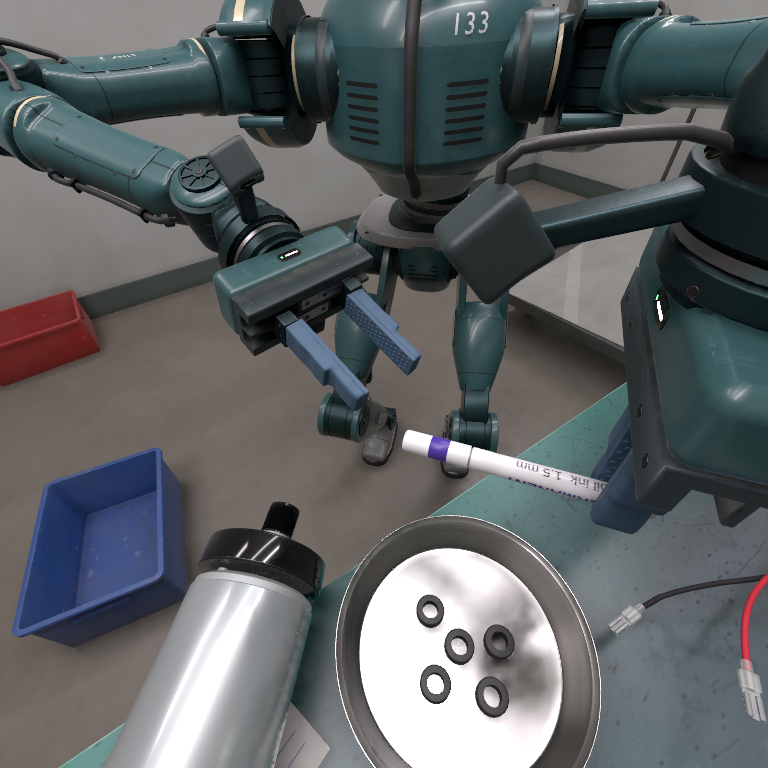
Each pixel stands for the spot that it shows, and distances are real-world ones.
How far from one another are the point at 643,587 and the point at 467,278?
295 millimetres

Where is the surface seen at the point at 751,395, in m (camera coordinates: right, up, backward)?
(0.079, -0.002, -0.083)

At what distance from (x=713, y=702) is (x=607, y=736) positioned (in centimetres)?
7.1

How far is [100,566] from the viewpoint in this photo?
1070 millimetres

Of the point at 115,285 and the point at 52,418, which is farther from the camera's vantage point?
the point at 115,285

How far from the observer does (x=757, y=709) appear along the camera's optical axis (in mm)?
190

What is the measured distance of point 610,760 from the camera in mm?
218

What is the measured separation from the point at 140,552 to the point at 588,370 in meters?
1.656

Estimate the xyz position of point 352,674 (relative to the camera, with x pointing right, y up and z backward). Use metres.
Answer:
(-0.019, -0.172, -0.229)

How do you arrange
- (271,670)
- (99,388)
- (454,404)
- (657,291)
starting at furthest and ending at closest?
(99,388) > (454,404) > (271,670) > (657,291)

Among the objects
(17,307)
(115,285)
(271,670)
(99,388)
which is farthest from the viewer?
(115,285)

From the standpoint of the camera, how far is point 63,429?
1430 mm

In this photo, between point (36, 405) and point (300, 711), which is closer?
point (300, 711)

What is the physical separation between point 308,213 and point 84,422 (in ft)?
5.055

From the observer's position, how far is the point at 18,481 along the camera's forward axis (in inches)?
50.34

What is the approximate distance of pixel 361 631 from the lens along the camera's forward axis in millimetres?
256

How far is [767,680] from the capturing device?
0.240m

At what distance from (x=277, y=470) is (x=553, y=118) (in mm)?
1145

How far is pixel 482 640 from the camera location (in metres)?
0.250

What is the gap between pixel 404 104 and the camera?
1.491 ft

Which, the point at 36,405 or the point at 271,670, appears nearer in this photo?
the point at 271,670

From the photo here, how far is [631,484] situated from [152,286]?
2.310 metres

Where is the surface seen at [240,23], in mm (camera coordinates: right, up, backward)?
(-172, 433, -465)
